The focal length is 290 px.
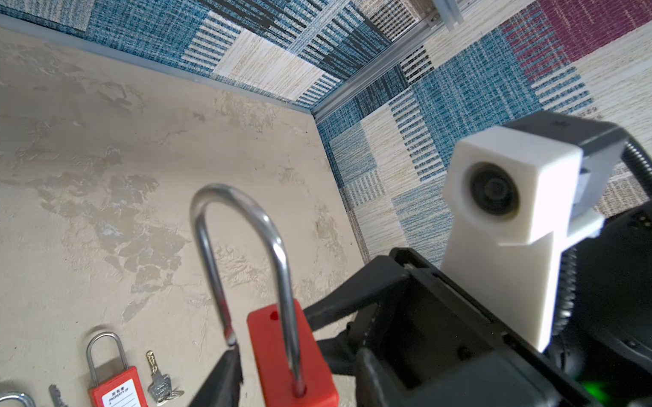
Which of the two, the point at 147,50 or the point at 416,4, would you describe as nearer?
the point at 147,50

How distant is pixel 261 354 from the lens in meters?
0.091

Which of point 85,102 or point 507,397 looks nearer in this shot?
point 507,397

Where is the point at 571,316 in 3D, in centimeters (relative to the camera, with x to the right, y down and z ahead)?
(12.7, 5.5, 16.4)

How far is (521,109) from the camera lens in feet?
1.953

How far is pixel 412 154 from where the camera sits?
0.722m

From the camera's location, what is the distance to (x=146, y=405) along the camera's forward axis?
271 millimetres

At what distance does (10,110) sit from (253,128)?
14.19 inches

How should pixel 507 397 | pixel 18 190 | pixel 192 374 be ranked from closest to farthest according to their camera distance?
pixel 507 397, pixel 18 190, pixel 192 374

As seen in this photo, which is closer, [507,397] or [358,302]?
[507,397]

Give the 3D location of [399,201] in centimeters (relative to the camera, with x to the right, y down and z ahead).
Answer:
(17.8, -0.7, 74.5)

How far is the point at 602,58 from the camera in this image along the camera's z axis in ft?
1.737

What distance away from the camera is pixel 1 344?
8.69 inches

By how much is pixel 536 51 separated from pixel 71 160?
0.769 meters

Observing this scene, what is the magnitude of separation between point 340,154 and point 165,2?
0.534 metres

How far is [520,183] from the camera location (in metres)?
0.097

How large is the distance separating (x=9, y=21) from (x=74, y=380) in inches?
15.56

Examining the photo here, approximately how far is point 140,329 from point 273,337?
29.9 centimetres

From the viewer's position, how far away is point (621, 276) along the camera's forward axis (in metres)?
0.152

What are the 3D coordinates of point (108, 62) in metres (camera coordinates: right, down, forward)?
(-0.311, -0.188, 0.379)

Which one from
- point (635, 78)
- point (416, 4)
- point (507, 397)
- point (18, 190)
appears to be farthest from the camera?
point (416, 4)

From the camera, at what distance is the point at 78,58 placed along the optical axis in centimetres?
35.0

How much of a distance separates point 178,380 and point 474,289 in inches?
13.26
